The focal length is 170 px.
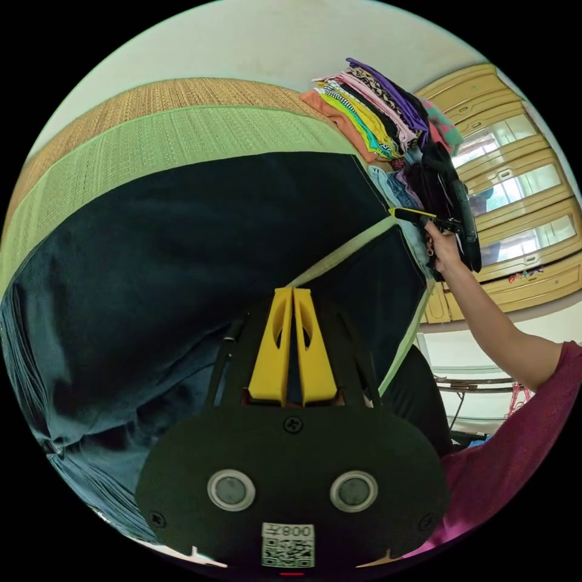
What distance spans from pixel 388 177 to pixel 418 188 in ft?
0.615

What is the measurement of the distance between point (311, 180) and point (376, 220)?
314 mm

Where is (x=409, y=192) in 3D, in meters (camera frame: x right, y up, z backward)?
(0.583, 0.527, -0.649)

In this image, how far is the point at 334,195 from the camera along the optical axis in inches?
19.80

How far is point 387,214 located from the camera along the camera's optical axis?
669 millimetres

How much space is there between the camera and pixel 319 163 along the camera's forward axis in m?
0.506

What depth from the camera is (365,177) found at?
65.4cm

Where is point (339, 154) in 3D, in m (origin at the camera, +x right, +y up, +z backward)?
(0.200, 0.631, -0.589)

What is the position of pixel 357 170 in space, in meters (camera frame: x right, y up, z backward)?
(0.298, 0.592, -0.637)

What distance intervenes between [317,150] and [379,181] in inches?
15.60

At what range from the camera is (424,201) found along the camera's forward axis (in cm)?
62.3

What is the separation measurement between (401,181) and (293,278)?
0.806m

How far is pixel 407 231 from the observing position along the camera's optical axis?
778mm

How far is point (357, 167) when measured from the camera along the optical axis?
2.110 ft

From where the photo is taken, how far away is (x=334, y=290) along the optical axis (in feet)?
1.382

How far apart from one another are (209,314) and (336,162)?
28.69 inches

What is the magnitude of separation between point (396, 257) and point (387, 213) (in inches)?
8.95

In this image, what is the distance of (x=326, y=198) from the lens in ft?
1.569
